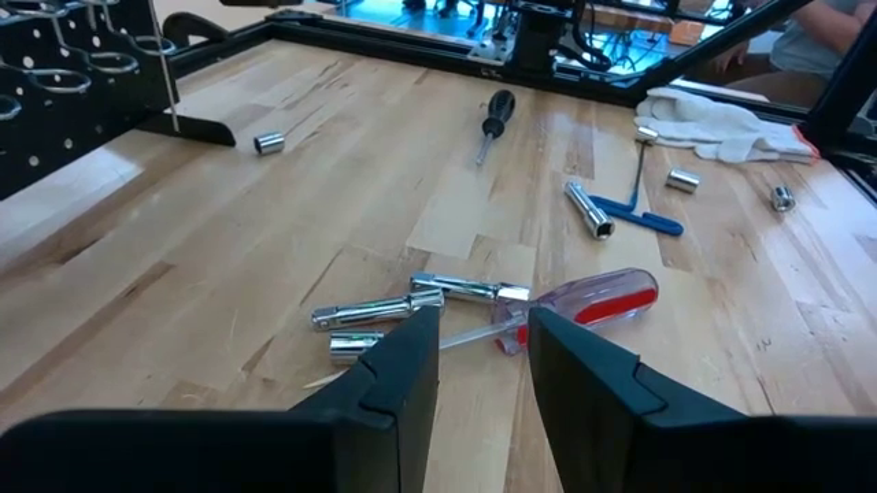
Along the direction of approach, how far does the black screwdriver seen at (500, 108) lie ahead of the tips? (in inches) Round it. About 15 in
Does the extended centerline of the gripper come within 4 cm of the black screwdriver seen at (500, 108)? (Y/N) N
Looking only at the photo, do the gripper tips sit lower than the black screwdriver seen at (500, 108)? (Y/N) Y
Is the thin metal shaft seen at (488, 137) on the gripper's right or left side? Right
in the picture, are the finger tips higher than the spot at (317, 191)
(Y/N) N
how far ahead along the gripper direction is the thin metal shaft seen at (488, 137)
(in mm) About 349 mm
